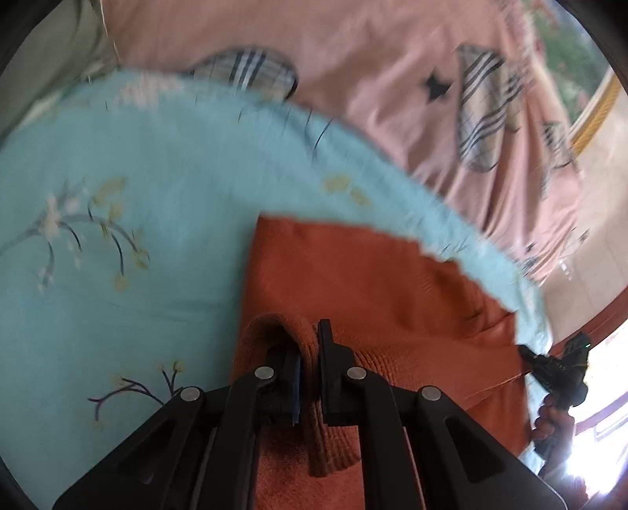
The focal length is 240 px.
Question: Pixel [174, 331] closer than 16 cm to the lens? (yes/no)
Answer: yes

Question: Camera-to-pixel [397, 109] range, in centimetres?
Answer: 24

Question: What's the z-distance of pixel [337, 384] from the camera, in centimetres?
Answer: 8

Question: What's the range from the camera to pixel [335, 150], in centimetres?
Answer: 25

